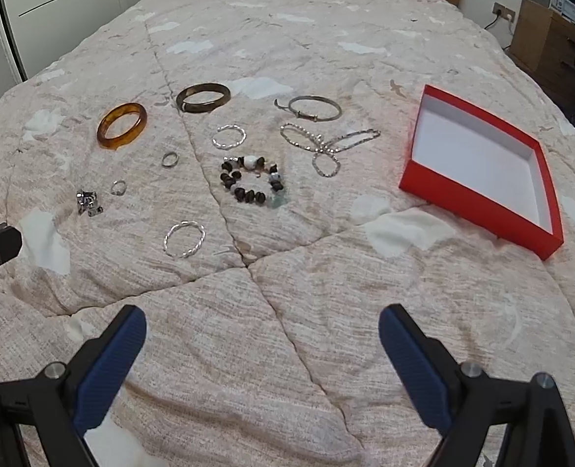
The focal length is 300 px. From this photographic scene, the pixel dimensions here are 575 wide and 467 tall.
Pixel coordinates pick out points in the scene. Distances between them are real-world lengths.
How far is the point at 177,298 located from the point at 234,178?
0.427 feet

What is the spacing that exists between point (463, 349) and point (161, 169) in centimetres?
33.2

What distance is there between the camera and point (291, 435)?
0.505 ft

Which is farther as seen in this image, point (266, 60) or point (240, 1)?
point (240, 1)

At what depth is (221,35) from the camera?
1.832 ft

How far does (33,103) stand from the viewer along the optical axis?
1.268 ft

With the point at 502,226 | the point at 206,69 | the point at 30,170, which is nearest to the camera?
the point at 502,226

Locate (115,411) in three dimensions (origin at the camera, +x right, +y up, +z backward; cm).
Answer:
(-11.4, -12.5, -15.6)

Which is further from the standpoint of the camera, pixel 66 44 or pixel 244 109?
pixel 66 44

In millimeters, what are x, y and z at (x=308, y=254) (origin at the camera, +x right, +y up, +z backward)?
(17, -17, -242)

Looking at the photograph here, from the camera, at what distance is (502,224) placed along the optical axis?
9.64 inches

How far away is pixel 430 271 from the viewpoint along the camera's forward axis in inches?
9.07

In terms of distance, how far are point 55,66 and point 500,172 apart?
1.02m

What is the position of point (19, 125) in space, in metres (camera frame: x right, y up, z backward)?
(-0.474, 0.190, -0.352)

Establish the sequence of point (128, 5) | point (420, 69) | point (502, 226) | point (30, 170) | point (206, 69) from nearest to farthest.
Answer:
point (502, 226), point (30, 170), point (206, 69), point (420, 69), point (128, 5)

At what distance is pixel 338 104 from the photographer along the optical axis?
379mm

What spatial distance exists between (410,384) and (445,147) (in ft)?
1.14

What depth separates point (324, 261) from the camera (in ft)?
0.78

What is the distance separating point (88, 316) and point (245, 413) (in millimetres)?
150

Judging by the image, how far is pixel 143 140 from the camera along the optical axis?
12.73 inches

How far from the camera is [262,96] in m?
0.38

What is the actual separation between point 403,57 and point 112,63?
63.3 cm

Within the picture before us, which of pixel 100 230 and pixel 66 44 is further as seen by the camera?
pixel 66 44
